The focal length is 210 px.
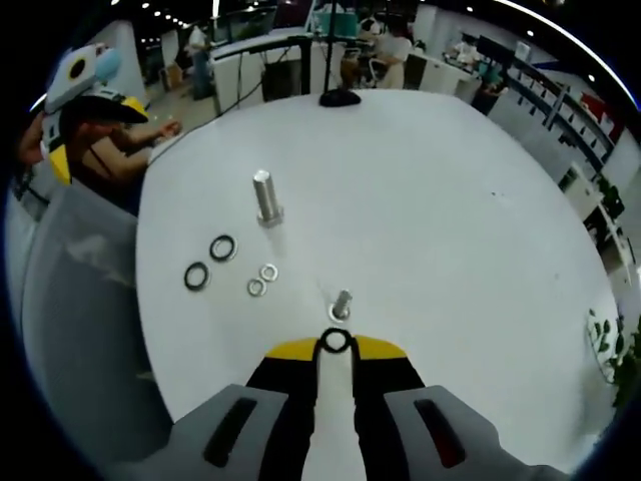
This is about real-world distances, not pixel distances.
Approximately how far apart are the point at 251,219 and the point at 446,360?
10.80 inches

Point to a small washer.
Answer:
(337, 342)

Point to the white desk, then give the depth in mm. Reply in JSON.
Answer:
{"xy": [451, 200], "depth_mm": 290}

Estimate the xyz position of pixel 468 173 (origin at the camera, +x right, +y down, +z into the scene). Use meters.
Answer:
(0.278, -0.140, 0.337)

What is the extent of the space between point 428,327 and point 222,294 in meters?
0.217

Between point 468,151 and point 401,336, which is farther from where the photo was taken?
point 468,151

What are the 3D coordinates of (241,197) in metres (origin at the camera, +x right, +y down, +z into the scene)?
(-0.116, -0.064, 0.267)

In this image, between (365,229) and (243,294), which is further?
(365,229)

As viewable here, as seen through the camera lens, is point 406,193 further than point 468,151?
No

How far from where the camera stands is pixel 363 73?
1.628 metres

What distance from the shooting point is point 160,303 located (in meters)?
0.184

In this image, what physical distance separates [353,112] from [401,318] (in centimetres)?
44.1

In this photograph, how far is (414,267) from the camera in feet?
0.744

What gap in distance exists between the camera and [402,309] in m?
0.202

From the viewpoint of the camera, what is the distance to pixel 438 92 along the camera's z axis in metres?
2.115

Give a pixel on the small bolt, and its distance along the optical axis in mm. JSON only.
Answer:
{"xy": [342, 300], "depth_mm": 159}

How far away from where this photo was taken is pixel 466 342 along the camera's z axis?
0.596 feet

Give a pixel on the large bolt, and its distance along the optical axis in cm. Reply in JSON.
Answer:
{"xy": [265, 195], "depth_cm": 20.7}

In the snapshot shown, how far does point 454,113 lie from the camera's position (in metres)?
0.532

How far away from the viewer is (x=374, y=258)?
23.1cm

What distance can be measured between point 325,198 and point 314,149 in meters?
0.116
